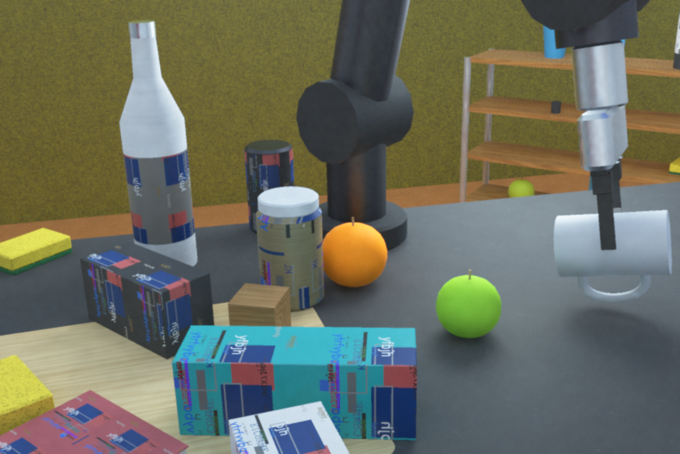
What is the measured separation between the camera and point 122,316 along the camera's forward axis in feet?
2.66

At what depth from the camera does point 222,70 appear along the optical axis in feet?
10.49

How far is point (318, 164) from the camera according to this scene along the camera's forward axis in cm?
342.6

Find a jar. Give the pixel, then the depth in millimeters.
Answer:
(291,244), 834 millimeters

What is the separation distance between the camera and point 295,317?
2.809 feet

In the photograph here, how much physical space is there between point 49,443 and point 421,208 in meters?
0.69

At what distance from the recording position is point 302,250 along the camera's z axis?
2.754 ft

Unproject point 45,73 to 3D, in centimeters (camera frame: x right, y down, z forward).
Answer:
(-114.7, -59.8, 305.2)

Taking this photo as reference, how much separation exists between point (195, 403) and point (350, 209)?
0.43 m

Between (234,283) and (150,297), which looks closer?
(150,297)

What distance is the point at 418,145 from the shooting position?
350.0 cm

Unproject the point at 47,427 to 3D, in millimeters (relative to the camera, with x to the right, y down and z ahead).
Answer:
(-239, 163, 638)

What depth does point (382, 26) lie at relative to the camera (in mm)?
921

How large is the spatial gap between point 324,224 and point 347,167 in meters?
0.08

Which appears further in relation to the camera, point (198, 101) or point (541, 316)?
point (198, 101)

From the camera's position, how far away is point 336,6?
3.21 m

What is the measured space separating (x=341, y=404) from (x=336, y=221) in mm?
424

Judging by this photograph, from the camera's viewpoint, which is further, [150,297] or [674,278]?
[674,278]
